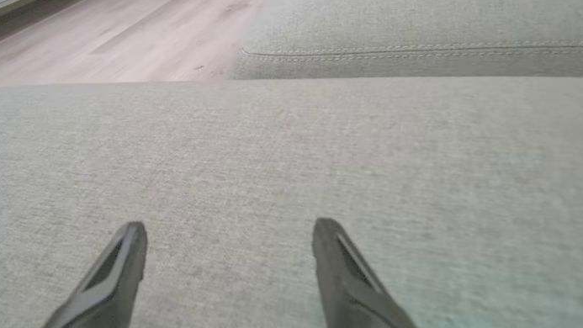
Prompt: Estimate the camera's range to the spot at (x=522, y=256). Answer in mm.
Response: It's roughly 119 mm from the lens.

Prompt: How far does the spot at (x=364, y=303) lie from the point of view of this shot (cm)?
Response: I'd estimate 8.0 cm.

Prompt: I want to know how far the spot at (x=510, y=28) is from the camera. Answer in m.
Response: Somewhere near 0.387 m.

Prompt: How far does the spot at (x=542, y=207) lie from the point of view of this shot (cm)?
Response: About 13.6 cm from the camera.

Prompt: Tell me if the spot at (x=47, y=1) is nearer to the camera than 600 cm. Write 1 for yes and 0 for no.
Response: 1

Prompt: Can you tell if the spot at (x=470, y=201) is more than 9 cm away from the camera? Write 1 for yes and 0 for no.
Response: 1

